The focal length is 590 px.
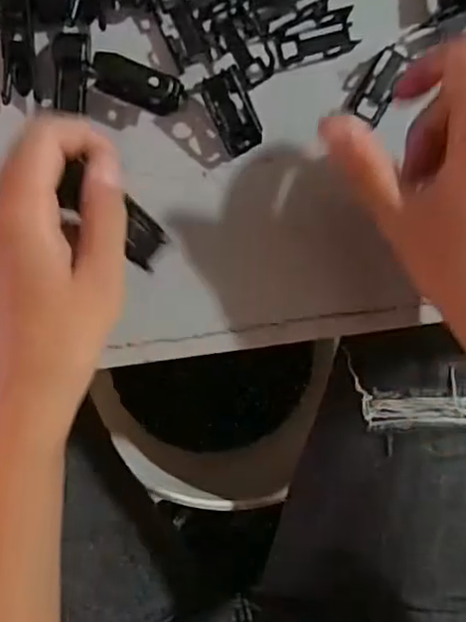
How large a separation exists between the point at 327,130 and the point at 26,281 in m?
0.14

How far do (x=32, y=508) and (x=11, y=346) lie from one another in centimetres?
7.4

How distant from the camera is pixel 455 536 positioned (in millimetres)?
428

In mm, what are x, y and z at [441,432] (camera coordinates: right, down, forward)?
(144, 88, 428)

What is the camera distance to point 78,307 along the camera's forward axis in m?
0.25

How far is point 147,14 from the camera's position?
0.33 meters

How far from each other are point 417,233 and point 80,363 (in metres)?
0.15

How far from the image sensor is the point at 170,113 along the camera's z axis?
13.01 inches

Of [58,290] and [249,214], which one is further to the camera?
[249,214]

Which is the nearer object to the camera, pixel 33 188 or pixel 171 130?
pixel 33 188

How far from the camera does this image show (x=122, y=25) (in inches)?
12.91

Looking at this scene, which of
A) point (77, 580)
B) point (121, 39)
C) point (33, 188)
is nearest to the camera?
point (33, 188)

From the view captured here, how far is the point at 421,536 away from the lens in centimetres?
42.5

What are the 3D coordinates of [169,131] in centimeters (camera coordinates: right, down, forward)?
(-3.6, -9.3, 32.9)

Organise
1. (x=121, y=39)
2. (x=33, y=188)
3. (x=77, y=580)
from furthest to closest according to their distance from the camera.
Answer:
(x=77, y=580) → (x=121, y=39) → (x=33, y=188)

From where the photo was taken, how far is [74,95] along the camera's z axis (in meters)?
0.31

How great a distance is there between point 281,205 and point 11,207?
0.14 m

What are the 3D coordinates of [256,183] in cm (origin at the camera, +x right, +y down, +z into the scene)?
(1.1, -6.5, 32.7)

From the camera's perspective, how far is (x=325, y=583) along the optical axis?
1.439 ft

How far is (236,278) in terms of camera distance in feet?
1.09

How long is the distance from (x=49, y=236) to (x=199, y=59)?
14.5 cm

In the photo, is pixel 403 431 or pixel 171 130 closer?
pixel 171 130
